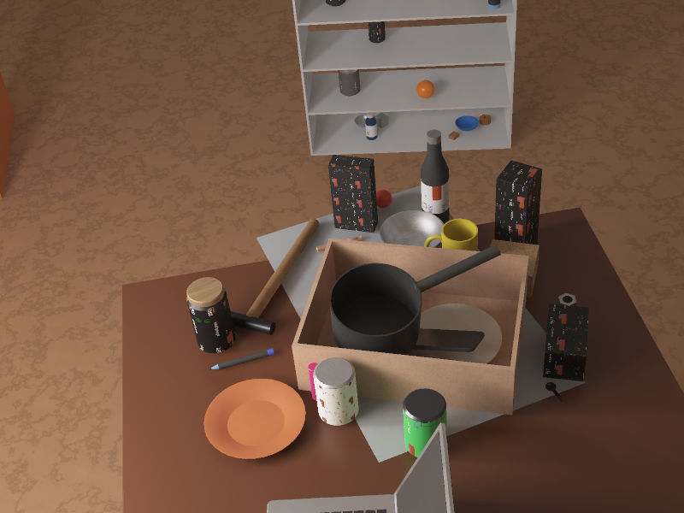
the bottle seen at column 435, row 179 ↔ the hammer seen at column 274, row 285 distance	0.41 m.
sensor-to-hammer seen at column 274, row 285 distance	2.09 m.
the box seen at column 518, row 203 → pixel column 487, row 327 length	0.26 m.
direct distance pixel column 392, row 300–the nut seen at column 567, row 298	0.36 m.
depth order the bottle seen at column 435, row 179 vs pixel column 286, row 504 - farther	The bottle seen at column 435, row 179.
